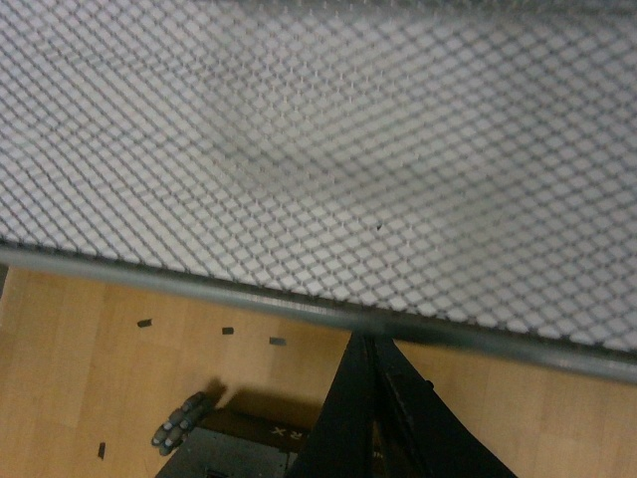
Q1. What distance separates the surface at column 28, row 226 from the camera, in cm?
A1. 9.9

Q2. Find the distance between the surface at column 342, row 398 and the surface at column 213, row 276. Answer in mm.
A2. 40

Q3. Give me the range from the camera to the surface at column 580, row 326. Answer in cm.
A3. 8.3

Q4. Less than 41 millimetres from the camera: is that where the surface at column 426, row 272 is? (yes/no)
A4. no

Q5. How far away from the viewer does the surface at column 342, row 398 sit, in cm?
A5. 7.3

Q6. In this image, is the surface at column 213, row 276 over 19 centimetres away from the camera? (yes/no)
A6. no

